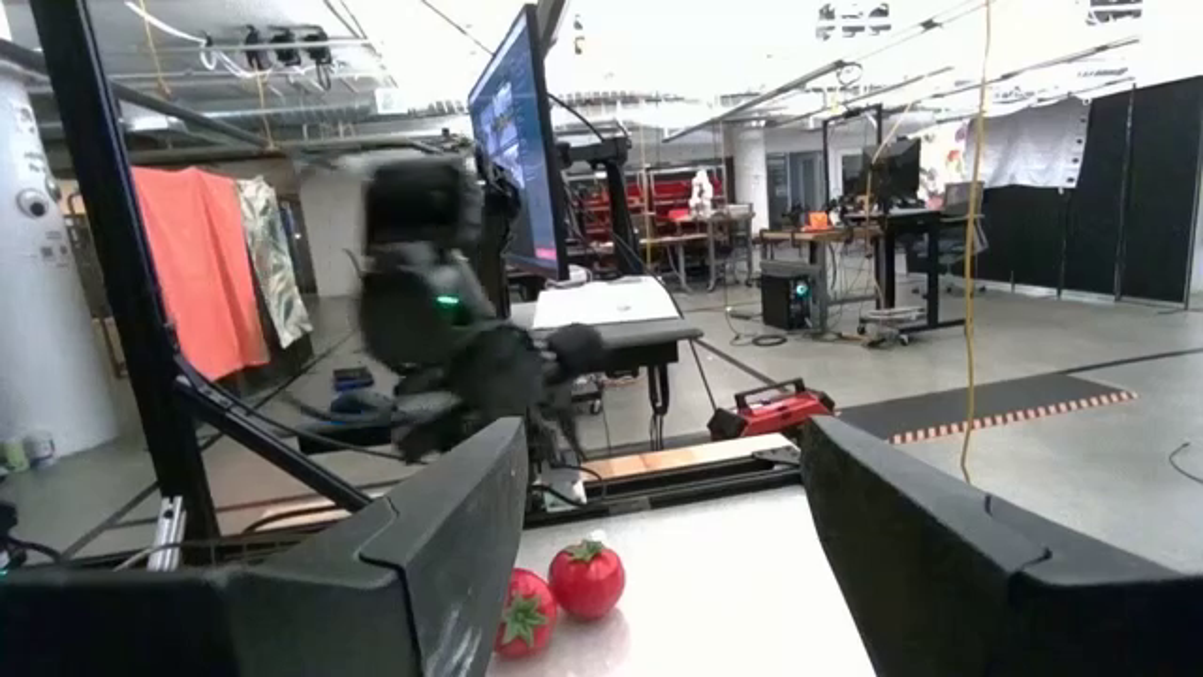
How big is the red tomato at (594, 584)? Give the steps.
Actual size ≈ 6.9 cm
Endpoints: (561, 551), (614, 605)
Size in pixels = √((614 − 561)² + (605 − 551)²) = 76 px
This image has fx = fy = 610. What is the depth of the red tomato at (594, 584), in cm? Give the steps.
Depth = focal length × actual size ÷ size in pixels = 610 × 6.9 ÷ 76 = 55.4 cm
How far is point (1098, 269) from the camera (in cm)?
527.4
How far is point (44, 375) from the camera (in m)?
3.727
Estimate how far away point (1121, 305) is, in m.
5.390
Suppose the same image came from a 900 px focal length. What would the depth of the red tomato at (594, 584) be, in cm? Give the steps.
Depth = focal length × actual size ÷ size in pixels = 900 × 6.9 ÷ 76 = 81.7 cm
